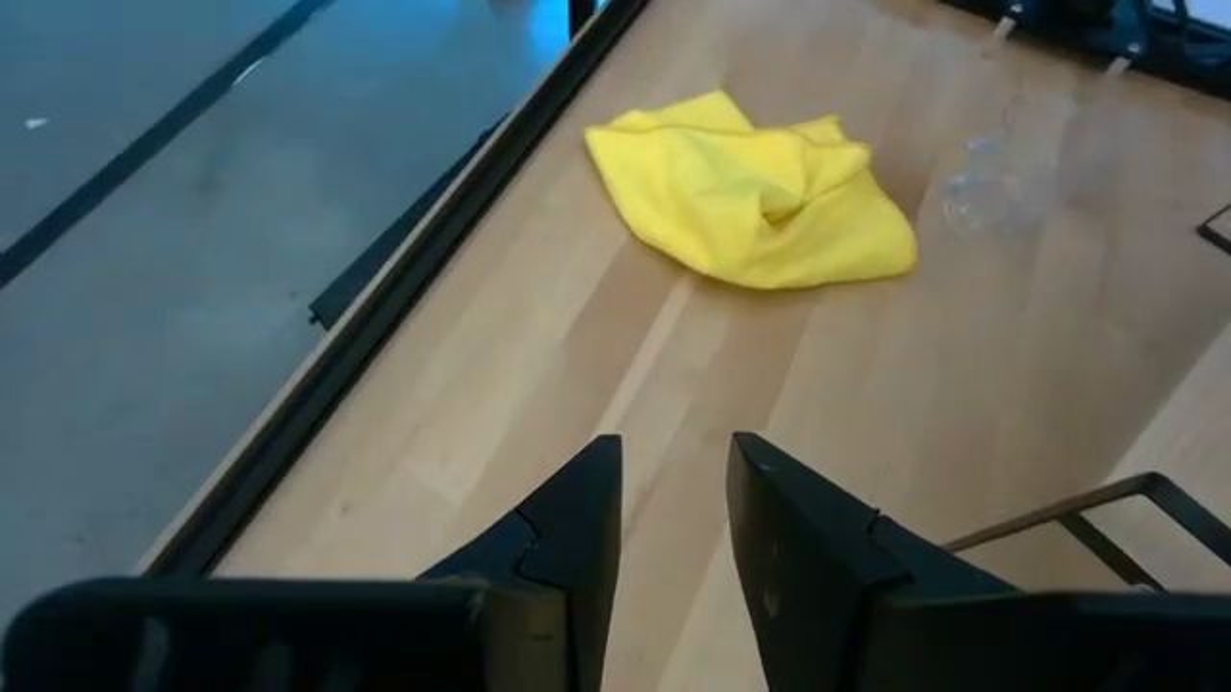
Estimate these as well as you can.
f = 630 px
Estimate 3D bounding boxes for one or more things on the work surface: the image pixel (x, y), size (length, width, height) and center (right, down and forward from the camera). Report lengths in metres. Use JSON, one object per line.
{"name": "yellow cloth", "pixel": [731, 200], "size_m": [0.202, 0.193, 0.058], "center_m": [0.096, -0.128, 0.455]}

